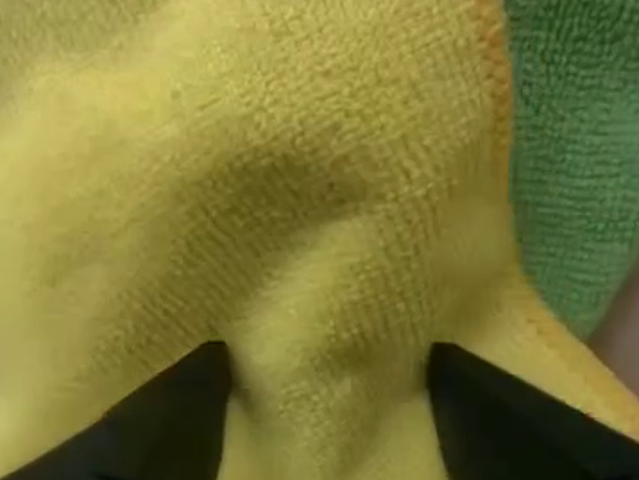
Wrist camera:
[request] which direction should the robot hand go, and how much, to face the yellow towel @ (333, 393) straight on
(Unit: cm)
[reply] Left by 0.1 cm; down by 0.1 cm
